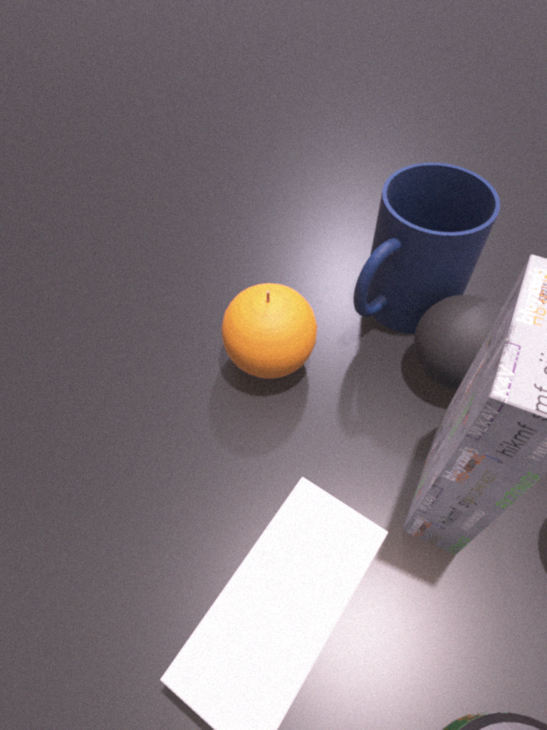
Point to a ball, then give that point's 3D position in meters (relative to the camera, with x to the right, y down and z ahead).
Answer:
[453,336], at (0.124, -0.019, 0.344)

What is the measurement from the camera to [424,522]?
305 mm

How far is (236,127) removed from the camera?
612mm

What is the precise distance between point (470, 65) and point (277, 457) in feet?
2.112

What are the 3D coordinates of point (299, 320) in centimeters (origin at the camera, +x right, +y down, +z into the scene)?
(1.9, -3.2, 35.8)

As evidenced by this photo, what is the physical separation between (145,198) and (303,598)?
0.430m

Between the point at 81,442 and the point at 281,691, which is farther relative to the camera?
the point at 81,442

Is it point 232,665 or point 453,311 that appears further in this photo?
point 453,311

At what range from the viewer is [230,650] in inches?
10.47

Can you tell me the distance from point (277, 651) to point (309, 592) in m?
0.034

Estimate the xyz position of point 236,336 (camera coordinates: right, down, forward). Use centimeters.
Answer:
(-2.7, -2.0, 36.0)

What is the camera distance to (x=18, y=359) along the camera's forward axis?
417 millimetres

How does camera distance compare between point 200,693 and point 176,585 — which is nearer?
point 200,693

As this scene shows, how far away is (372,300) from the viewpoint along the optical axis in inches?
16.75

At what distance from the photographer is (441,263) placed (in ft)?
1.175

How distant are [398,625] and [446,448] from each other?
11.8cm

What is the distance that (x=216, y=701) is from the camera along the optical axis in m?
0.253

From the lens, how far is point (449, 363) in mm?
349
